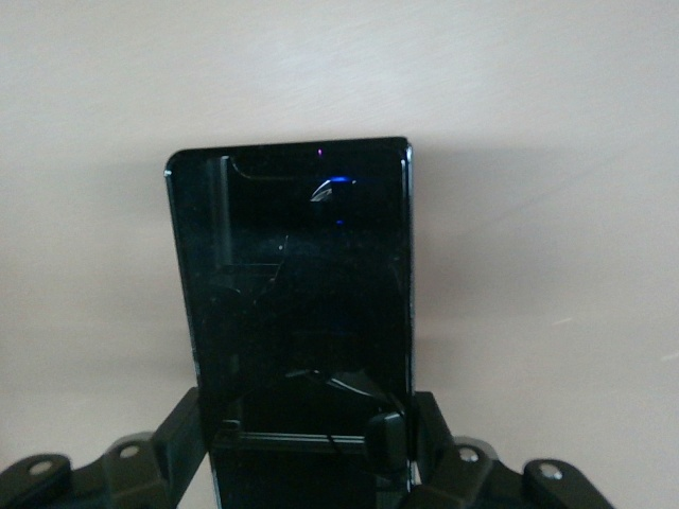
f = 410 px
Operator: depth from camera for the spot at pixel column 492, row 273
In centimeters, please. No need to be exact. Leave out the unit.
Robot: 18
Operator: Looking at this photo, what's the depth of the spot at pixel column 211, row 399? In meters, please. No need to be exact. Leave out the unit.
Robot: 0.14
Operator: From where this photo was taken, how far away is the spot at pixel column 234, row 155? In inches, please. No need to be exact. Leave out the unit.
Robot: 5
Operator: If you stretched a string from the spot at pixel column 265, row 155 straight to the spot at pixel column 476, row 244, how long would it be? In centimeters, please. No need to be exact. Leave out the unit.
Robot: 10
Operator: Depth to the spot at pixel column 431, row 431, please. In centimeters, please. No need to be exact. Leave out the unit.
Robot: 12
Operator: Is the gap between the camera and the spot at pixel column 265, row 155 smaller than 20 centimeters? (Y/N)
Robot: Y
